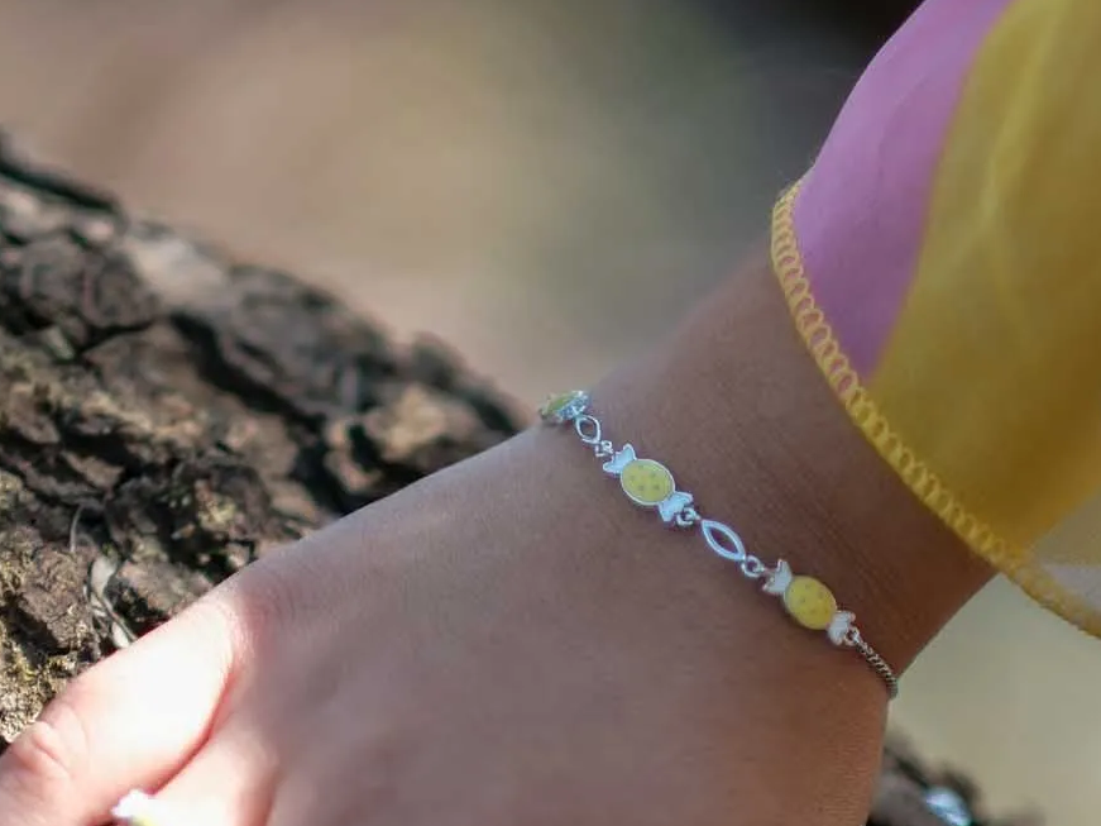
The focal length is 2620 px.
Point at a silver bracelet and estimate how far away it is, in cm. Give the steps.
Location: (714, 534)
Endpoints: (549, 400), (896, 676)
Size in pixels = sqrt((896 - 549)^2 + (676 - 400)^2) = 443 px
Physical size ≈ 4.8 cm
Depth = focal length * physical size / size in pixels = 2620 * 4.8 / 443 = 28.4 cm
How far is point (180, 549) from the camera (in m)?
0.299
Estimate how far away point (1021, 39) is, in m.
0.263
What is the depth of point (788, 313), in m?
0.282
